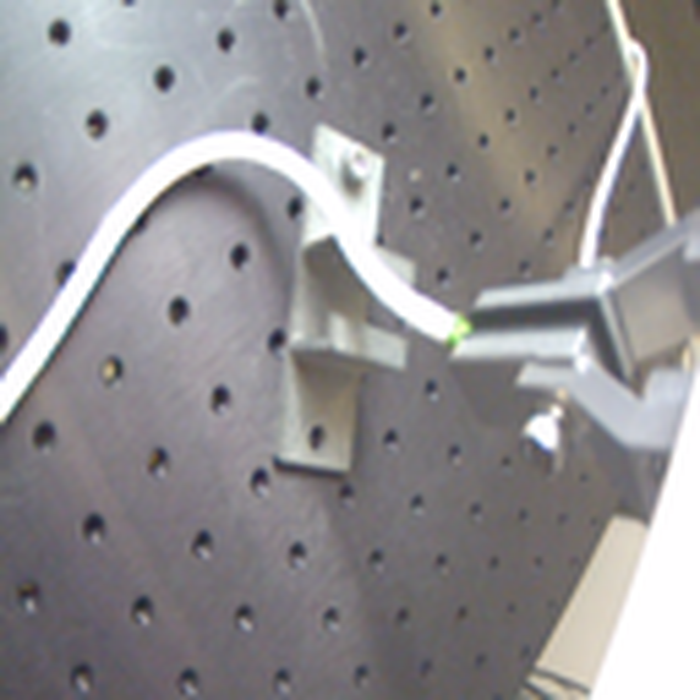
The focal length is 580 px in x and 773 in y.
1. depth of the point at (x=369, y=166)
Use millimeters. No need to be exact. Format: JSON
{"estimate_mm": 198}
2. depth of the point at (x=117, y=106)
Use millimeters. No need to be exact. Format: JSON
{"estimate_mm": 155}
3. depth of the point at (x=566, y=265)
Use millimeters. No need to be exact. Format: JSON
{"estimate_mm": 287}
